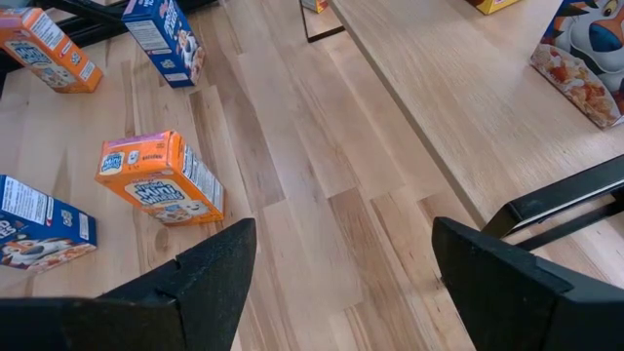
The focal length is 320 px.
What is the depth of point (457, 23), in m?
0.27
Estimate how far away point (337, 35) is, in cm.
50.4
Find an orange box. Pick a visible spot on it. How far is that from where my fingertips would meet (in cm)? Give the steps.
Where the fingertips would meet: pixel (349, 229), depth ≈ 10.9 cm
Orange box: pixel (152, 171), depth ≈ 27.4 cm
Ahead = object depth − fingertip depth = 27.4 − 10.9 = 16.5 cm
Right of the fingertips ≈ -15.5 cm
Down from the fingertips ≈ -2.3 cm
Straight-line distance = √(ahead² + right² + down²) = √(16.5² + (-15.5)² + (-2.3)²) = 22.8 cm
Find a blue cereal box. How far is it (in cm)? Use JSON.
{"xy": [46, 228], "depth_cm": 31.5}
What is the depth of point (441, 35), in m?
0.27
